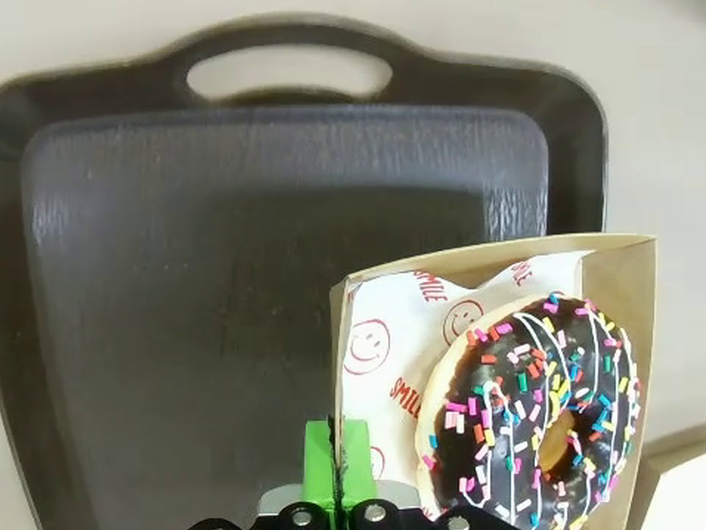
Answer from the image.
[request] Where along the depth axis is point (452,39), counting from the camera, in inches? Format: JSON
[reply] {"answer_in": 9.0}
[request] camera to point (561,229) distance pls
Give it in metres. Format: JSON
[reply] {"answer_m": 0.247}
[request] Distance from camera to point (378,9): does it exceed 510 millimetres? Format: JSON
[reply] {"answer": false}
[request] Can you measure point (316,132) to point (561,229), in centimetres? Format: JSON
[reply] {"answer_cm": 12.5}
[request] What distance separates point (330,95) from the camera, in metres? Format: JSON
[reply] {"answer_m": 0.222}
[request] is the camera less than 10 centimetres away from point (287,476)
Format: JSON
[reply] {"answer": false}
